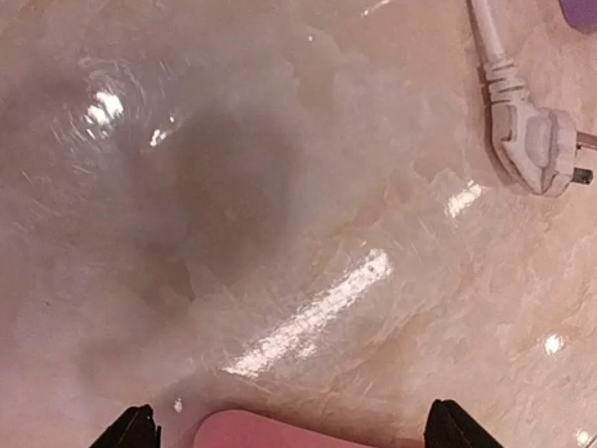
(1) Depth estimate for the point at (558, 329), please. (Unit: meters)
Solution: The point at (558, 329) is at a depth of 0.203 m.
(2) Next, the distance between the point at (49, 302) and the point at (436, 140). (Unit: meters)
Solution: The direct distance between the point at (49, 302) and the point at (436, 140) works out to 0.148 m.
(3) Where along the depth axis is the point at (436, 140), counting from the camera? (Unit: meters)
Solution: Relative to the camera, the point at (436, 140) sits at a depth of 0.163 m.
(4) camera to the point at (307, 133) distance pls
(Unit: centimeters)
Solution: Measured from the camera, the point at (307, 133) is 14.9 cm away.
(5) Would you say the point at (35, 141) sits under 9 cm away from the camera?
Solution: No.
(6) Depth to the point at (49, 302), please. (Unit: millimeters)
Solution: In this image, the depth of the point at (49, 302) is roughly 134 mm.
